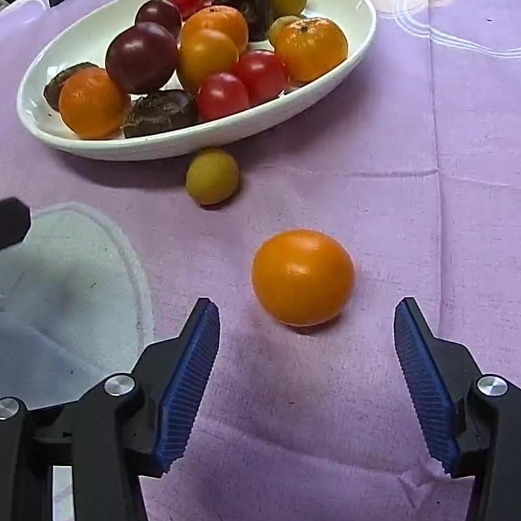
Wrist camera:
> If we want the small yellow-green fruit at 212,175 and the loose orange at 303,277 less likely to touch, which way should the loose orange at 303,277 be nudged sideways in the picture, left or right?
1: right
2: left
1
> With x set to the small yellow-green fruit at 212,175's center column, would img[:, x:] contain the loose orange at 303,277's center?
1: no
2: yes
2
